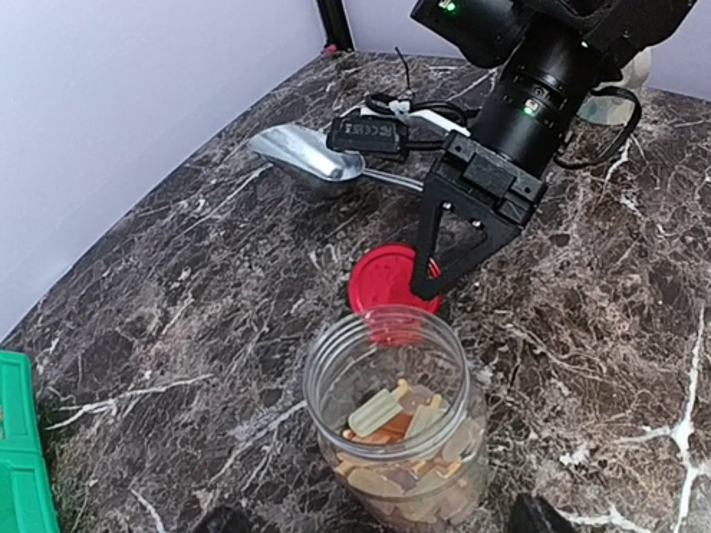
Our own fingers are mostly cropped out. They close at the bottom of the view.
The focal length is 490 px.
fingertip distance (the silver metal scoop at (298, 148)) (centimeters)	39.1
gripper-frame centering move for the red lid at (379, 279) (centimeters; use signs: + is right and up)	[0.3, -6.1]
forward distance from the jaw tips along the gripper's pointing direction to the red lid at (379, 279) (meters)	0.248
